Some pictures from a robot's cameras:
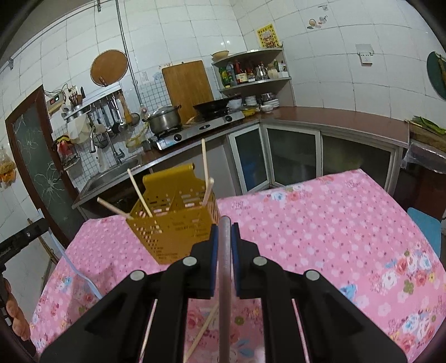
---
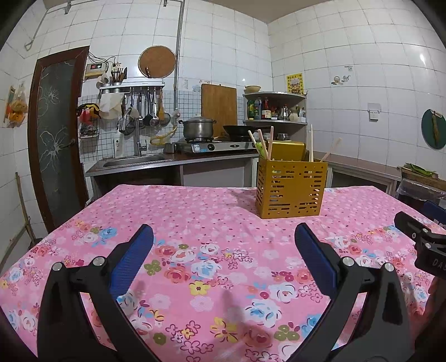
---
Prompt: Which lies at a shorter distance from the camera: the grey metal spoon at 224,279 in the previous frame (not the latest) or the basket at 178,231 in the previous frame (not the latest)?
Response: That's the grey metal spoon.

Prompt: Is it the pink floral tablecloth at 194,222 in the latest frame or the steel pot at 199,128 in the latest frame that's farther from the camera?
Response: The steel pot, by depth.

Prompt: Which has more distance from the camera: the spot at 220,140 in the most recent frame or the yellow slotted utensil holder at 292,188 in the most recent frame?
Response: The more distant is the spot at 220,140 in the most recent frame.

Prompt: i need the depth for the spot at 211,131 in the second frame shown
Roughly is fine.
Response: Approximately 1.35 metres.

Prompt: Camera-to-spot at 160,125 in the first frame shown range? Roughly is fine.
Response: Estimated at 1.14 metres.

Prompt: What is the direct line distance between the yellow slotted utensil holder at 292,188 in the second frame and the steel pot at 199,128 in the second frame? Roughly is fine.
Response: About 1.06 metres.

